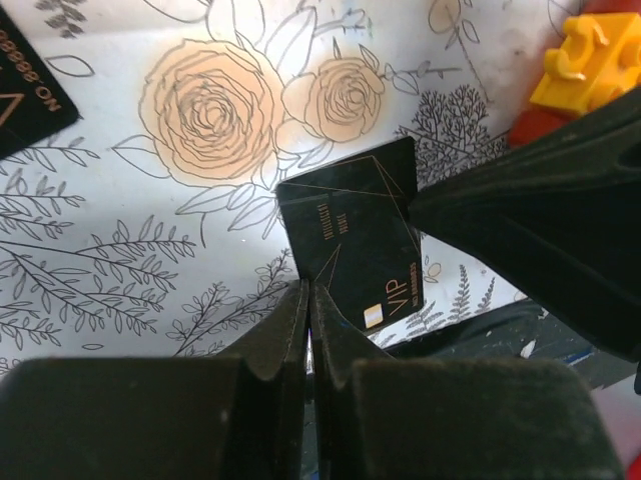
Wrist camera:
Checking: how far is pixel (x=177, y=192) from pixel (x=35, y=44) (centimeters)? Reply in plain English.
The distance from pixel (x=177, y=192) to pixel (x=35, y=44) is 4.7 centimeters.

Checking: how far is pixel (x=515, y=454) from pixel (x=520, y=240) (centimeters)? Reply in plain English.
The distance from pixel (x=515, y=454) to pixel (x=520, y=240) is 10.6 centimeters.

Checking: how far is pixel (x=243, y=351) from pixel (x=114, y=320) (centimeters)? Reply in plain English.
The distance from pixel (x=243, y=351) to pixel (x=114, y=320) is 6.6 centimeters.

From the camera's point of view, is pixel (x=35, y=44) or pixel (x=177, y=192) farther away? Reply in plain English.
Of pixel (x=177, y=192) and pixel (x=35, y=44), the more distant from the viewpoint is pixel (x=177, y=192).

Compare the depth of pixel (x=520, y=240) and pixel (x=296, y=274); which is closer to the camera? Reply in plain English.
Between pixel (x=520, y=240) and pixel (x=296, y=274), the one closer to the camera is pixel (x=520, y=240).

